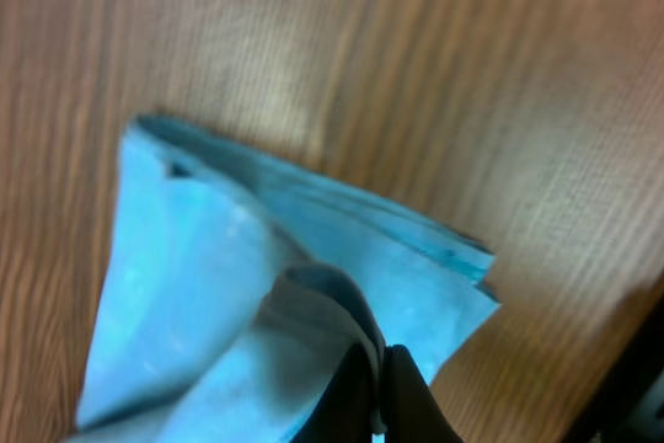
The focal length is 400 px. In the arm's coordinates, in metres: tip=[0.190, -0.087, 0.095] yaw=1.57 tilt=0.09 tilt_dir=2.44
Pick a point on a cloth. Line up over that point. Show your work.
Cloth: at (217, 203)
Going straight down, the gripper lands at: (365, 217)
Error right in the picture: about -0.069 m
Error up in the picture: about 0.007 m
Picture right, in the arm's axes = (cos(yaw), sin(yaw)) = (cos(1.57), sin(1.57)) = (0.001, 1.000)
Picture up, in the arm's axes = (-sin(yaw), cos(yaw)) = (-1.000, 0.001)
Move = error right * picture right + error up * picture up = -0.069 * (0.001, 1.000) + 0.007 * (-1.000, 0.001) = (-0.007, -0.069) m
New position = tip + move = (0.190, -0.087) + (-0.007, -0.069) = (0.183, -0.156) m
Length of the move = sqrt((-0.007)^2 + (-0.069)^2) = 0.069 m
Lined up before the move (within 0.02 m)? 0.069 >= 0.02, so no
